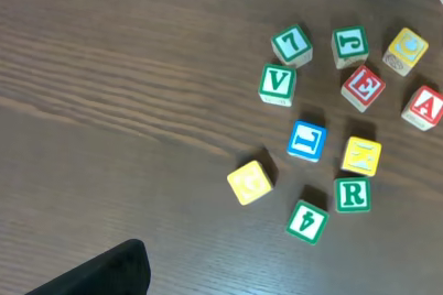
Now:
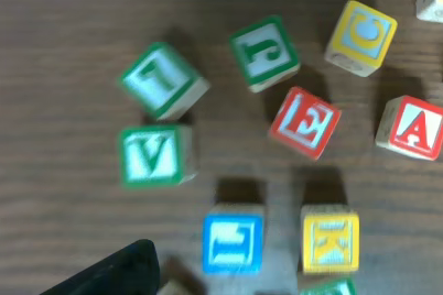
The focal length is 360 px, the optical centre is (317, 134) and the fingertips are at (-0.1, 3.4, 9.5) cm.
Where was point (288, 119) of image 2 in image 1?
[355, 81]
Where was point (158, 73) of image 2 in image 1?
[292, 39]
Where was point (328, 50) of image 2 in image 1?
[386, 52]
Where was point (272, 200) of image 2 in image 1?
[331, 132]
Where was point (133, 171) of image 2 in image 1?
[266, 86]
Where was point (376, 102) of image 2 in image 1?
[406, 92]
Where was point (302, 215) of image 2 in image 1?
[348, 140]
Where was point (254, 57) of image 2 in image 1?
[344, 44]
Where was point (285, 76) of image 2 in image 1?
[357, 62]
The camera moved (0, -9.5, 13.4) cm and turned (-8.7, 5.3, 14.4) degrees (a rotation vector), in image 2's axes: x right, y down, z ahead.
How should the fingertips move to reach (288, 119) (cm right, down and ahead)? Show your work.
Match in image 1: (355, 81)
Lens distortion: small
Corrected for the turn = (355, 81) rotated by (8.7, -5.3, -14.4) degrees = (301, 20)
Shift in y = 20 − 119 = -99 px
Pixels from centre = 20 − 134 = -114 px
Depth = (focal length × move down − pixels from centre × move ahead) / shift = (360 × (-9.5) − (-114) × 13.4) / (-99) = (-3420 − (-1527.6)) / (-99) = -1892.4 / (-99) = 19.1 cm
Right of the camera = (x − centre x) × depth / focal length = (288 − 317) × 19.1 / 360 = -1.5 cm
Down from the camera = (y − centre y) × depth / focal length = (119 − 134) × 19.1 / 360 = -0.8 cm
From the fingertips = (right, down, depth) − fingertips = (-1.5, -0.8, 19.1) − (-0.1, 3.4, 9.5) = (-1.4, -4.2, 9.6) cm
Between the fingers? no
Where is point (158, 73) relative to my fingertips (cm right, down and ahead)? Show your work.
Match in image 1: (292, 39)
Lens distortion: small
Corrected for the turn = (292, 39) rotated by (8.7, -5.3, -14.4) degrees = (225, -9)
Shift in y = -9 − 73 = -82 px
Pixels from centre = -9 − 134 = -143 px
Depth = (focal length × move down − pixels from centre × move ahead) / shift = (360 × (-9.5) − (-143) × 13.4) / (-82) = (-3420 − (-1916.2)) / (-82) = -1503.8 / (-82) = 18.3 cm
Right of the camera ≈ -8.2 cm
Down from the camera ≈ -3.2 cm
From the fingertips = (right, down, depth) − fingertips = (-8.2, -3.2, 18.3) − (-0.1, 3.4, 9.5) = (-8.1, -6.6, 8.8) cm
Between the fingers? no
